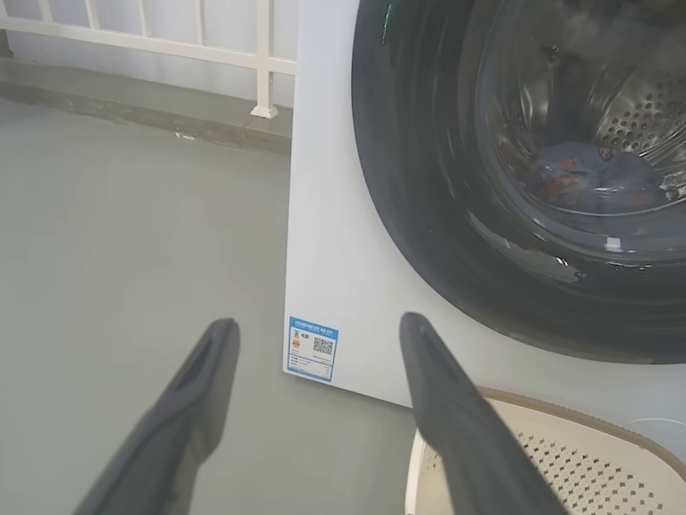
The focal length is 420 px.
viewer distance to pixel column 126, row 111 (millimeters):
1284
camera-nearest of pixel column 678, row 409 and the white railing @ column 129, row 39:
pixel column 678, row 409
